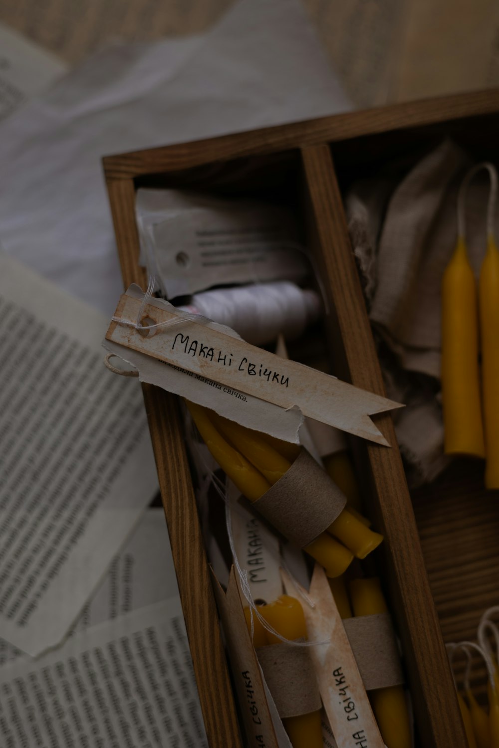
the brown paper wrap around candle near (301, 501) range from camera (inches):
10.8
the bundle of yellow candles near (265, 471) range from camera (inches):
10.9
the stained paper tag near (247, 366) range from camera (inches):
10.7
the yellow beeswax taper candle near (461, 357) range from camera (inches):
12.3
